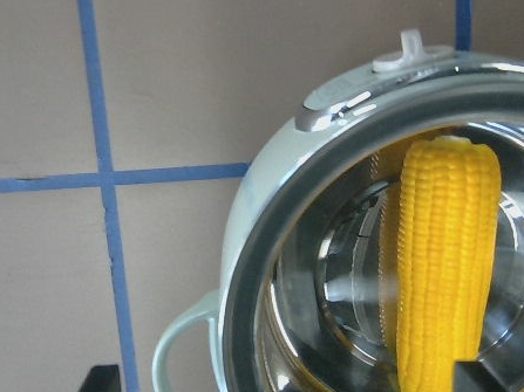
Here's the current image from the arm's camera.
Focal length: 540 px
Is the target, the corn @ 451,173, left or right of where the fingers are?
right
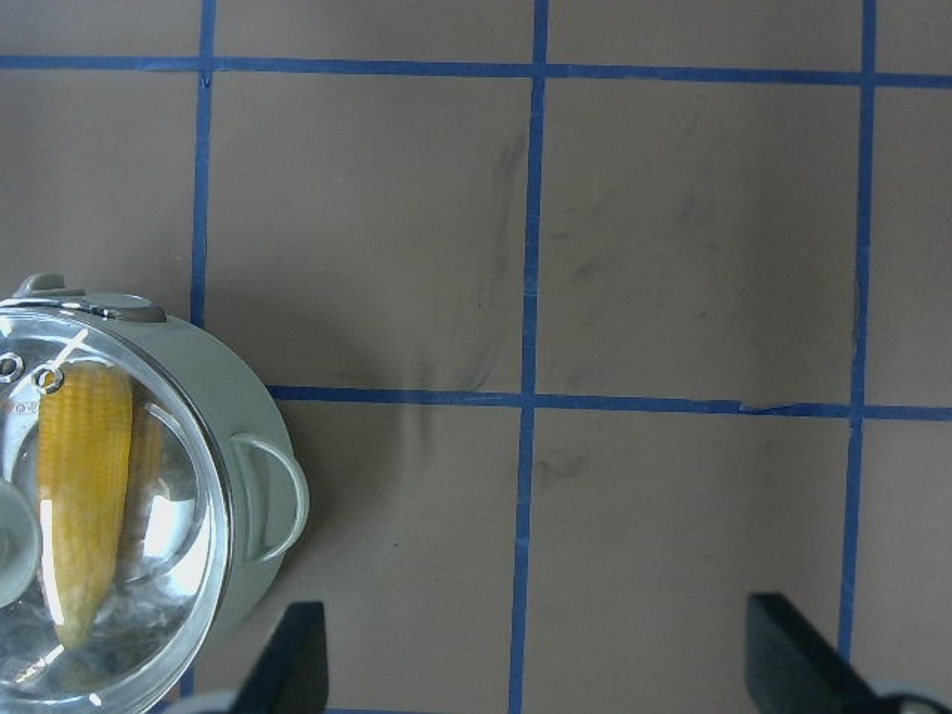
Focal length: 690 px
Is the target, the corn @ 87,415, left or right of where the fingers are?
left
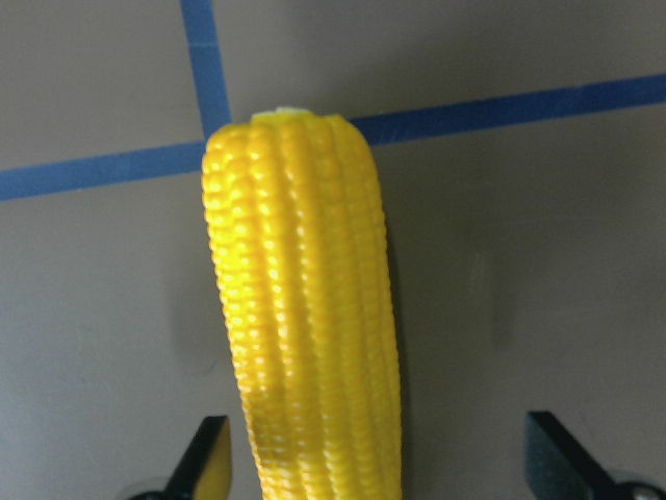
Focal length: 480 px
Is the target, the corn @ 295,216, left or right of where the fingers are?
left
